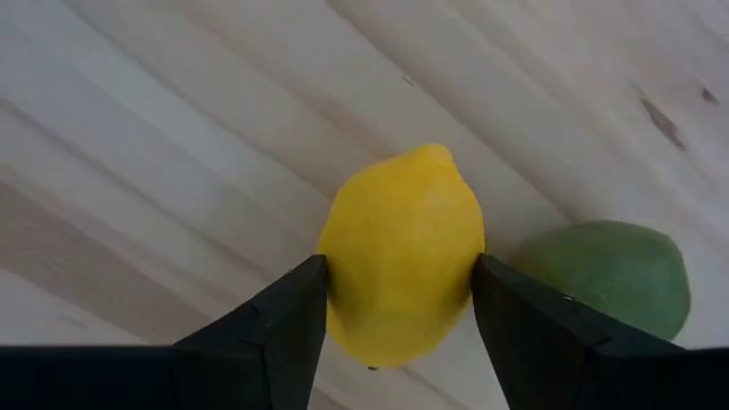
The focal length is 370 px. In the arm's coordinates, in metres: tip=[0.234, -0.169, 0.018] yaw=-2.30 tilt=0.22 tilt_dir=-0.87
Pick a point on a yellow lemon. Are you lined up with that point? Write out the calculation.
Yellow lemon: pixel (400, 253)
Going straight down, the gripper lands at: (405, 270)
Offset right in the image ≈ -0.004 m
Offset up in the image ≈ 0.009 m
Image right, in the arm's axes = (cos(yaw), sin(yaw)) = (cos(-2.30), sin(-2.30)) = (-0.666, -0.746)
Image up, in the arm's axes = (-sin(yaw), cos(yaw)) = (0.746, -0.666)
Move = offset right * image right + offset up * image up = -0.004 * (-0.666, -0.746) + 0.009 * (0.746, -0.666) = (0.009, -0.003) m
Goal = tip + move = (0.234, -0.169) + (0.009, -0.003) = (0.243, -0.172) m
Distance to move = sqrt(0.009^2 + (-0.003)^2) = 0.009 m
Lined up (within 0.02 m)? 0.009 < 0.02, so yes
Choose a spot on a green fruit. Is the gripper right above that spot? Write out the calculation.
Green fruit: pixel (614, 275)
Going straight down, the gripper lands at: (405, 270)
Offset right in the image ≈ 0.057 m
Offset up in the image ≈ 0.001 m
Image right, in the arm's axes = (cos(yaw), sin(yaw)) = (cos(-2.30), sin(-2.30)) = (-0.666, -0.746)
Image up, in the arm's axes = (-sin(yaw), cos(yaw)) = (0.746, -0.666)
Move = offset right * image right + offset up * image up = 0.057 * (-0.666, -0.746) + 0.001 * (0.746, -0.666) = (-0.037, -0.043) m
Goal = tip + move = (0.234, -0.169) + (-0.037, -0.043) = (0.197, -0.212) m
Distance to move = sqrt((-0.037)^2 + (-0.043)^2) = 0.057 m
Lined up (within 0.02 m)? 0.057 >= 0.02, so no
